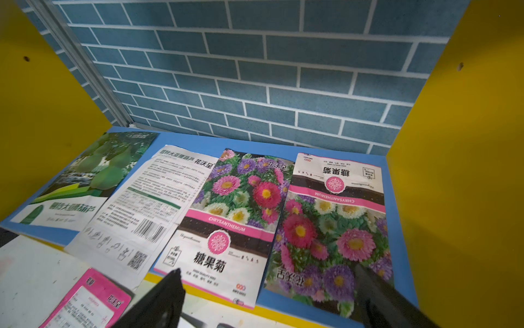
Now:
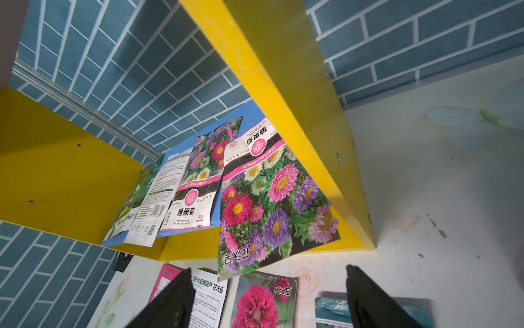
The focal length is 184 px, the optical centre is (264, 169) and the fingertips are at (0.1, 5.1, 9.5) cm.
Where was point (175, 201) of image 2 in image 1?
[188, 233]
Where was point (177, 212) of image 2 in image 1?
[194, 256]
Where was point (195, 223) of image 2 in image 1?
[230, 293]
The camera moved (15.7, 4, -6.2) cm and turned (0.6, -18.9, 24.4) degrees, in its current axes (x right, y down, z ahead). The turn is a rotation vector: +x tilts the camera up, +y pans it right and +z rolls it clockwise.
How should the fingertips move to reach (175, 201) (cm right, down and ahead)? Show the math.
Match in image 1: (188, 233)
Lens distortion: small
Corrected for the turn = (188, 233) rotated by (-0.6, 18.9, -24.4) degrees = (282, 244)
Shift in x = 282 - 175 = 107 px
Pixels from centre = 282 - 264 = 18 px
Depth = (focal length · move right - pixels from centre · move ahead) / shift = (184 · 15.7 - 18 · (-6.2)) / 107 = (2888.8 - (-111.6)) / 107 = 3000.4 / 107 = 28.0 cm
Right of the camera ≈ -13.6 cm
Down from the camera ≈ 4.5 cm
Offset = (right, down, depth) - fingertips = (-13.6, 4.5, 28.0) - (0.1, 5.1, 9.5) = (-13.7, -0.6, 18.5) cm
Between the fingers? no
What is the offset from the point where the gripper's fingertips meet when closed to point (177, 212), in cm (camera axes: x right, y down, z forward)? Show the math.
Match in image 1: (194, 256)
Lens distortion: small
Corrected for the turn = (194, 256) rotated by (-0.6, 18.9, -24.4) degrees = (296, 263)
Shift in x = 296 - 177 = 119 px
Pixels from centre = 296 - 264 = 32 px
Depth = (focal length · move right - pixels from centre · move ahead) / shift = (184 · 15.7 - 32 · (-6.2)) / 119 = (2888.8 - (-198.4)) / 119 = 3087.2 / 119 = 25.9 cm
Right of the camera ≈ -12.2 cm
Down from the camera ≈ 5.6 cm
Offset = (right, down, depth) - fingertips = (-12.2, 5.6, 25.9) - (0.1, 5.1, 9.5) = (-12.3, 0.5, 16.4) cm
Between the fingers? no
